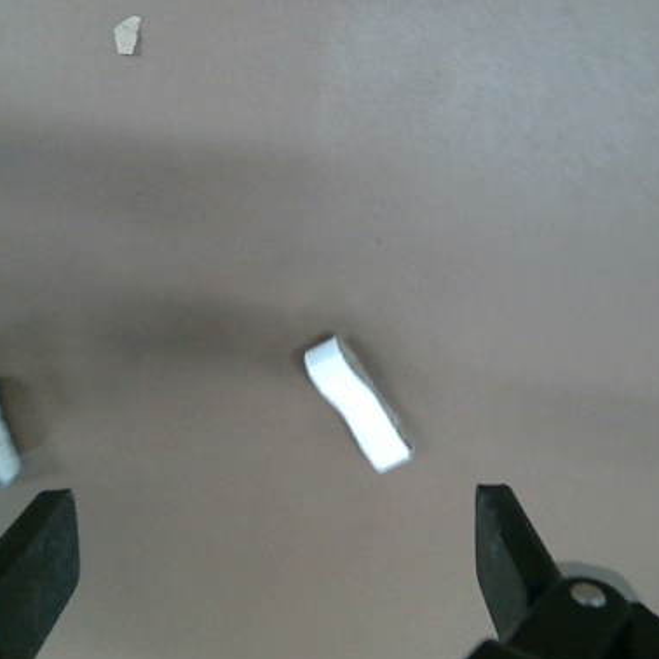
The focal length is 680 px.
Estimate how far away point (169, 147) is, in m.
0.321
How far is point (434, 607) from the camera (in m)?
0.364
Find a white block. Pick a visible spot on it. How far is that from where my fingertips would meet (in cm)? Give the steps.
Where the fingertips would meet: pixel (277, 499), depth ≈ 16.4 cm
White block: pixel (358, 405), depth ≈ 32.8 cm
Ahead = object depth − fingertip depth = 32.8 − 16.4 = 16.4 cm
Right of the fingertips ≈ 2.9 cm
Down from the fingertips ≈ 1.4 cm
Straight-line distance = √(ahead² + right² + down²) = √(16.4² + 2.9² + 1.4²) = 16.7 cm
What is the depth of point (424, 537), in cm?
35.6
